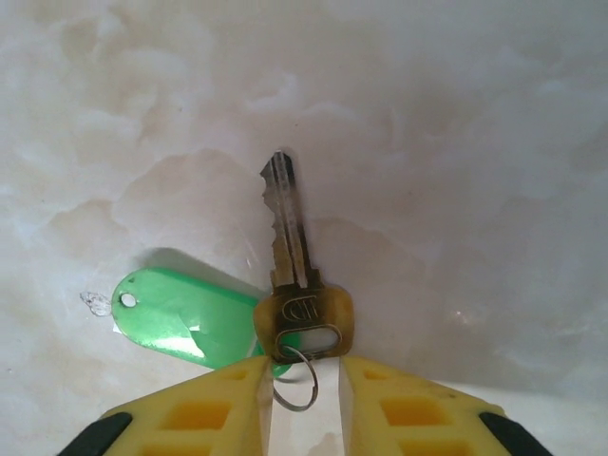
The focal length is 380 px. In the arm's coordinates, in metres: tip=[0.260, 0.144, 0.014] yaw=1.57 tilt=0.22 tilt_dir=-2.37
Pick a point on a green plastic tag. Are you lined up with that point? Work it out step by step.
Green plastic tag: pixel (188, 318)
Going straight down, the gripper lands at: (308, 364)
Offset right in the picture ≈ -0.032 m
Offset up in the picture ≈ 0.011 m
Picture right, in the arm's axes = (cos(yaw), sin(yaw)) = (cos(1.57), sin(1.57)) = (0.001, 1.000)
Picture up, in the arm's axes = (-sin(yaw), cos(yaw)) = (-1.000, 0.001)
Move = offset right × picture right + offset up × picture up = -0.032 × (0.001, 1.000) + 0.011 × (-1.000, 0.001) = (-0.011, -0.032) m
New position = tip + move = (0.260, 0.144) + (-0.011, -0.032) = (0.249, 0.112) m
Length of the move = √((-0.011)² + (-0.032)²) = 0.034 m
Lined up (within 0.02 m)? 0.034 ≥ 0.02, so no
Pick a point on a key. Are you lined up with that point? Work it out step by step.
Key: pixel (302, 304)
Going straight down, the gripper lands at: (308, 364)
Offset right in the picture ≈ -0.002 m
Offset up in the picture ≈ 0.017 m
Picture right, in the arm's axes = (cos(yaw), sin(yaw)) = (cos(1.57), sin(1.57)) = (0.001, 1.000)
Picture up, in the arm's axes = (-sin(yaw), cos(yaw)) = (-1.000, 0.001)
Move = offset right × picture right + offset up × picture up = -0.002 × (0.001, 1.000) + 0.017 × (-1.000, 0.001) = (-0.017, -0.002) m
New position = tip + move = (0.260, 0.144) + (-0.017, -0.002) = (0.243, 0.142) m
Length of the move = √((-0.017)² + (-0.002)²) = 0.017 m
Lined up (within 0.02 m)? 0.017 < 0.02, so yes
